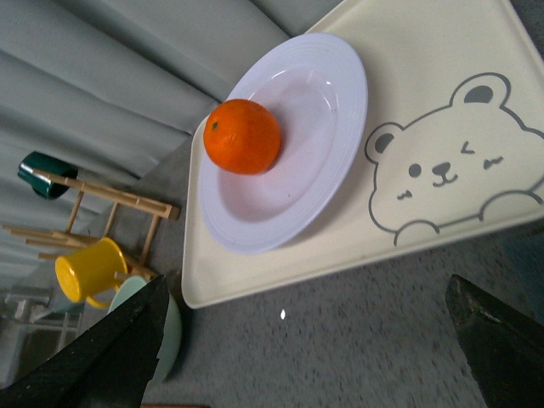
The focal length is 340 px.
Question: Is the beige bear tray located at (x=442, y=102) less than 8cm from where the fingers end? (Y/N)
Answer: N.

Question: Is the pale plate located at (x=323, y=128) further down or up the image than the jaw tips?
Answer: Up.

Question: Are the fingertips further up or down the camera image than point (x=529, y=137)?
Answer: Down.

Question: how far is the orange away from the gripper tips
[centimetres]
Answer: 24

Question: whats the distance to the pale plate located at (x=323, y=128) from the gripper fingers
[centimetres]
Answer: 24

